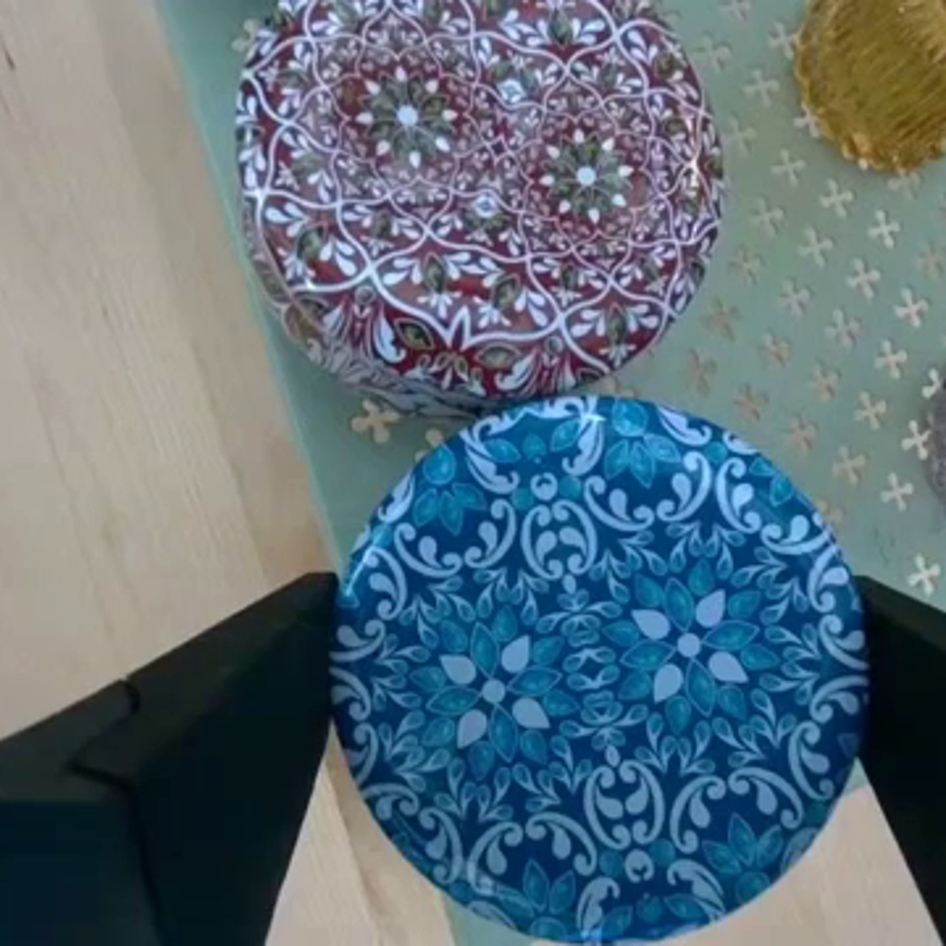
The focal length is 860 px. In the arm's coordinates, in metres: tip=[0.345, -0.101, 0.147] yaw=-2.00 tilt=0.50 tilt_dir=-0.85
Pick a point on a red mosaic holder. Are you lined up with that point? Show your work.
Red mosaic holder: pixel (479, 187)
Going straight down, the gripper lands at: (598, 616)
Offset right in the picture ≈ -0.018 m
Offset up in the picture ≈ 0.050 m
Picture right, in the arm's axes = (cos(yaw), sin(yaw)) = (cos(-2.00), sin(-2.00)) = (-0.416, -0.909)
Picture up, in the arm's axes = (-sin(yaw), cos(yaw)) = (0.909, -0.416)
Move = offset right × picture right + offset up × picture up = -0.018 × (-0.416, -0.909) + 0.050 × (0.909, -0.416) = (0.053, -0.004) m
Goal = tip + move = (0.345, -0.101) + (0.053, -0.004) = (0.398, -0.105) m
Distance to move = √(0.053² + (-0.004)²) = 0.053 m
Lined up (within 0.02 m)? 0.053 ≥ 0.02, so no
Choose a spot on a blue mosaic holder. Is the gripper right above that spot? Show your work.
Blue mosaic holder: pixel (597, 671)
Going straight down, the gripper lands at: (598, 616)
Offset right in the picture ≈ -0.005 m
Offset up in the picture ≈ -0.004 m
Picture right, in the arm's axes = (cos(yaw), sin(yaw)) = (cos(-2.00), sin(-2.00)) = (-0.416, -0.909)
Picture up, in the arm's axes = (-sin(yaw), cos(yaw)) = (0.909, -0.416)
Move = offset right × picture right + offset up × picture up = -0.005 × (-0.416, -0.909) + (-0.004) × (0.909, -0.416) = (-0.002, 0.006) m
Goal = tip + move = (0.345, -0.101) + (-0.002, 0.006) = (0.343, -0.095) m
Distance to move = √((-0.002)² + 0.006²) = 0.006 m
Lined up (within 0.02 m)? 0.006 < 0.02, so yes
